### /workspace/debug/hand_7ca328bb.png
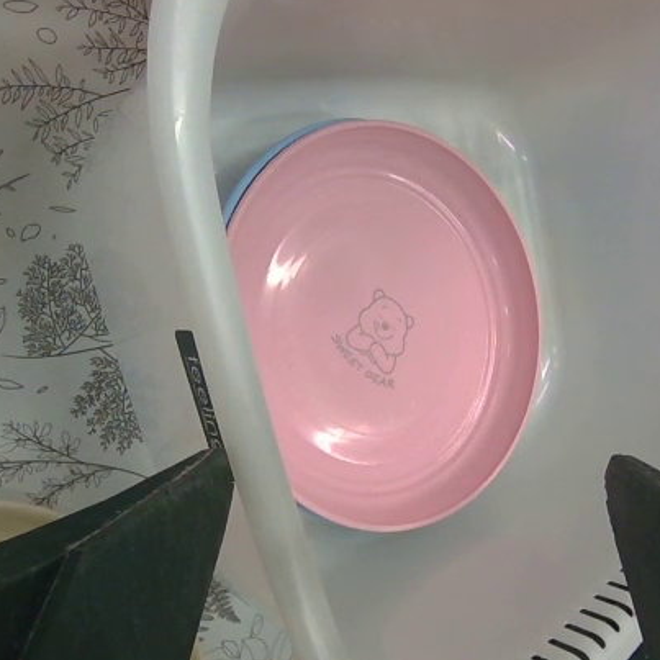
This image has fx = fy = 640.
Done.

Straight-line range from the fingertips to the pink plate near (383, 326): 193 millimeters.
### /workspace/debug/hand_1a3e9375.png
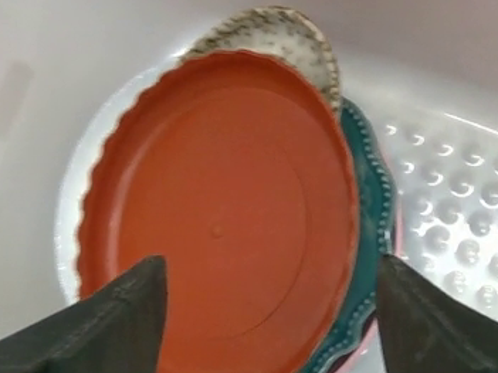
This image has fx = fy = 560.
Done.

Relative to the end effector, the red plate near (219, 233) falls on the left.
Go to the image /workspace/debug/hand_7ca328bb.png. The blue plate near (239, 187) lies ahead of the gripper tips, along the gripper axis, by 151 millimeters.
